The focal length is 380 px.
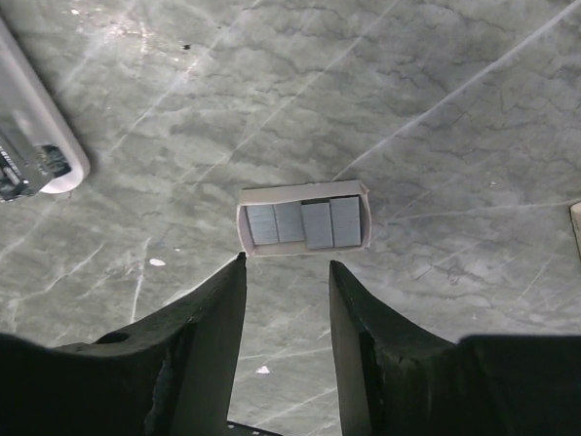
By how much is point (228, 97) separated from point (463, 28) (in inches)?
3.61

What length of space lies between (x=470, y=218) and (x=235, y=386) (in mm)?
192

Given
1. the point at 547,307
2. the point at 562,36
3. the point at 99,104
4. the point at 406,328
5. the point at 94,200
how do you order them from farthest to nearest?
the point at 547,307
the point at 94,200
the point at 99,104
the point at 562,36
the point at 406,328

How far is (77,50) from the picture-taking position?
0.483 feet

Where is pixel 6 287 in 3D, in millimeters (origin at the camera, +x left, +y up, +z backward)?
(163, -40, -222)

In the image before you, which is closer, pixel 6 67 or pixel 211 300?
pixel 211 300

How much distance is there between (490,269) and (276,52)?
6.04 inches

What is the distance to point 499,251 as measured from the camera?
193mm

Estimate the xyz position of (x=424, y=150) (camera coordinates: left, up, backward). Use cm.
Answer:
(-5.8, 2.9, -16.4)

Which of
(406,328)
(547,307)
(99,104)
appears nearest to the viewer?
(406,328)

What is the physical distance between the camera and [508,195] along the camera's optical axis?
0.175m

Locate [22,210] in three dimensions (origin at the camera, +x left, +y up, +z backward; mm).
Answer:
(132, 4, -190)

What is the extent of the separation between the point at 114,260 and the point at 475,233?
0.614 feet

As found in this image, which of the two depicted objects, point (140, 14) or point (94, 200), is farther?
point (94, 200)

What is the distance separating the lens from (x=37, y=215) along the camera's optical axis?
192 mm

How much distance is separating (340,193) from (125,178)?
99mm

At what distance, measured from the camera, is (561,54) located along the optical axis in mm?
140

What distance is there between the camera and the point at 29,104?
0.151m

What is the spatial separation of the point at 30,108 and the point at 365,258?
0.531ft

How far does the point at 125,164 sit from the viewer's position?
17.4 cm

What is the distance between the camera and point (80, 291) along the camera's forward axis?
0.221 metres

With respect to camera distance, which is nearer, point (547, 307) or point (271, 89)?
point (271, 89)

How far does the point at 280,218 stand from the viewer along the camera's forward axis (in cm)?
17.5
